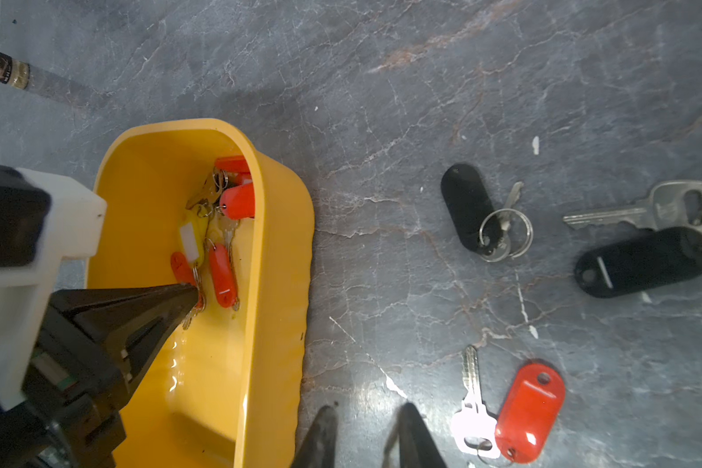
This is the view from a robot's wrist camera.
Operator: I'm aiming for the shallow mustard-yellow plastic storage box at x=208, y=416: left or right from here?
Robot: left
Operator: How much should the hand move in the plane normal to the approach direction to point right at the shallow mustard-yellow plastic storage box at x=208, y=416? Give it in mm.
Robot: 134 left, 146 down
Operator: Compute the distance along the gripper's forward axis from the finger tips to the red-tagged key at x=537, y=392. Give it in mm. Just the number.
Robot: 40
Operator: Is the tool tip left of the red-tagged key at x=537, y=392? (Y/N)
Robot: Y
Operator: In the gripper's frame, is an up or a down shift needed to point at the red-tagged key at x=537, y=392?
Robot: down
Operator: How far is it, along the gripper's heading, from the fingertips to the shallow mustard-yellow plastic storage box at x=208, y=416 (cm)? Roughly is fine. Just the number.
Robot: 10
